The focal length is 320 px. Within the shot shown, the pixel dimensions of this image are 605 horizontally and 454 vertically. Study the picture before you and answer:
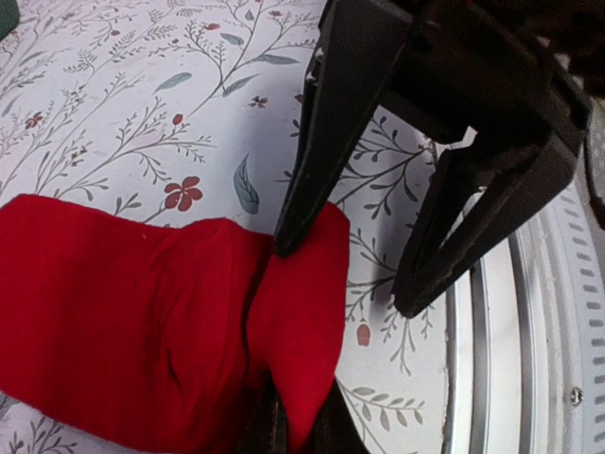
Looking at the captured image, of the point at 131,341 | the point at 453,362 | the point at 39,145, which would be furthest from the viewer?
the point at 39,145

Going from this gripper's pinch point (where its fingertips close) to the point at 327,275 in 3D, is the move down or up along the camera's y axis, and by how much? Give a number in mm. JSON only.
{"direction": "up", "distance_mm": 36}

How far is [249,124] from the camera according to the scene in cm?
15.8

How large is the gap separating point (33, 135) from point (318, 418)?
19.9cm

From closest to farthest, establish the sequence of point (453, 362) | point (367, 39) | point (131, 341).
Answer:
point (367, 39), point (131, 341), point (453, 362)

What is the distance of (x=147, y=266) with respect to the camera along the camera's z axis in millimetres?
106

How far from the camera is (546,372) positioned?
0.11m

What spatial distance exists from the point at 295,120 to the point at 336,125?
91mm

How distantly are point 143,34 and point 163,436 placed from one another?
24.9 cm

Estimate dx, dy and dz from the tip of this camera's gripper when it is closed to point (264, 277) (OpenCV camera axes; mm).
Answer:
(-12, -35, 6)

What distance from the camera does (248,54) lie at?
0.626 feet

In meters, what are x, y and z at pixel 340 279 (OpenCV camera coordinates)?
(0.013, 0.018, 0.099)

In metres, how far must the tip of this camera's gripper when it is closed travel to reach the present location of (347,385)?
0.02

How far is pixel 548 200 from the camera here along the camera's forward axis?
0.08 metres

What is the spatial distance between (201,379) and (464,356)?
0.336 feet

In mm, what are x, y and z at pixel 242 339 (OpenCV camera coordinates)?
(-18, 36, 95)

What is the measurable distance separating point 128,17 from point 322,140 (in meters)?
0.25

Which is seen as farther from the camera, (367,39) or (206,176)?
(206,176)

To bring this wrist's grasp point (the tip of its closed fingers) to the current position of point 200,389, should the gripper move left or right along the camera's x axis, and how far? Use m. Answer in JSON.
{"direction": "left", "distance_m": 0.030}

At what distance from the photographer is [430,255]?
0.374ft

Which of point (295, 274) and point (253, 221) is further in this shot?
point (253, 221)

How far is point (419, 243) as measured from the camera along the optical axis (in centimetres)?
11.6

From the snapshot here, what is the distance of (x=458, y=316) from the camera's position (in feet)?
0.40

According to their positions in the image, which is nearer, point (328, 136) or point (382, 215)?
point (328, 136)

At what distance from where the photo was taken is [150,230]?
11.5 centimetres

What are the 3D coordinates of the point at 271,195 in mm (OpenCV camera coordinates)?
(-12, -12, 139)
